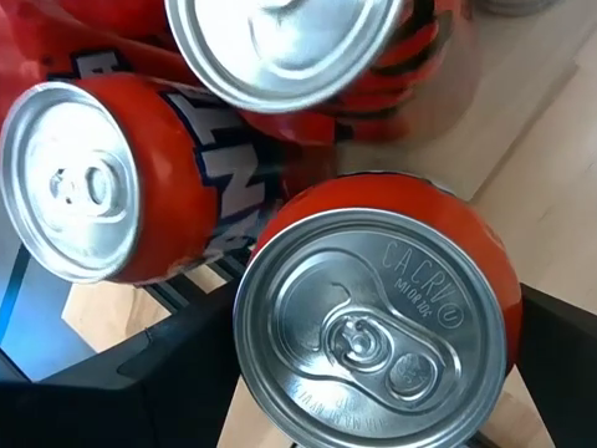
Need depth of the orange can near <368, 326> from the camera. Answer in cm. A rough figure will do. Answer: 8 cm
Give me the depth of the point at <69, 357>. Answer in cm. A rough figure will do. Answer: 187 cm
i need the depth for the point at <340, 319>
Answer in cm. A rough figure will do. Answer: 8 cm
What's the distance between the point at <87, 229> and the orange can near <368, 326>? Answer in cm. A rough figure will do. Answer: 8 cm
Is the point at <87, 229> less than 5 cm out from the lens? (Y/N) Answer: N
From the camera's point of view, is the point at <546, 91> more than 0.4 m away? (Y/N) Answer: N
